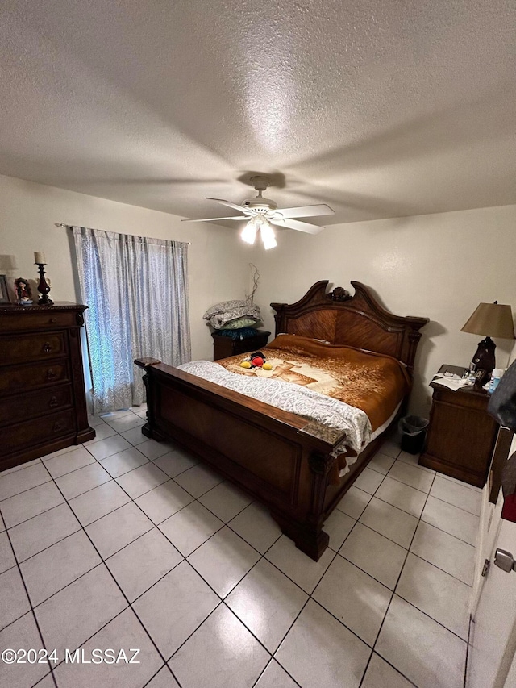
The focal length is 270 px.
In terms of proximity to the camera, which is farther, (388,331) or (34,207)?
(388,331)

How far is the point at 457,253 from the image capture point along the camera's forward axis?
101 inches

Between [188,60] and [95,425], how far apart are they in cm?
296

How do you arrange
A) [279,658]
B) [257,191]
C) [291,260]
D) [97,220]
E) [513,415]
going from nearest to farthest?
[513,415], [279,658], [257,191], [97,220], [291,260]

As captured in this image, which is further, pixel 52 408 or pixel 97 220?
pixel 97 220

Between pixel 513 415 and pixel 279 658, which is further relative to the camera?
pixel 279 658

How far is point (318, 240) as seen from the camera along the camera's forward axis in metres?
3.42

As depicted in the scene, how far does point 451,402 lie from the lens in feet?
7.20

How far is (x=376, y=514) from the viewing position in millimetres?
1849

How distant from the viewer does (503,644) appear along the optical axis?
2.31ft

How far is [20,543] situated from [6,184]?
2.58m

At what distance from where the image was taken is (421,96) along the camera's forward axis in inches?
42.6

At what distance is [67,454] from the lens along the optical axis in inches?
91.7

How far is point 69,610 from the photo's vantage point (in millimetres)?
1256

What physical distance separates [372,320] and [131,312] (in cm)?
269

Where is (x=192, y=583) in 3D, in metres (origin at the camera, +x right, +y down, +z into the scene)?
(-0.33, 1.21, 1.38)

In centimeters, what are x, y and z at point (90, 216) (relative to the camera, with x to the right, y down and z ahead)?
(-162, -124, 265)

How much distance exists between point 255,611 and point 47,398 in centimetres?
215

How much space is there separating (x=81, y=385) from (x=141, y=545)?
148 cm

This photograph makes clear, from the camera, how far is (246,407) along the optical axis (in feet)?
5.56

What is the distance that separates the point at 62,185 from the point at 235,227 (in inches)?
79.9

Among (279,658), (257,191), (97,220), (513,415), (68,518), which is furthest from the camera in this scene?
(97,220)

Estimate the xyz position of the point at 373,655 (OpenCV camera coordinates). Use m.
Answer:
(0.48, 1.30, 1.14)
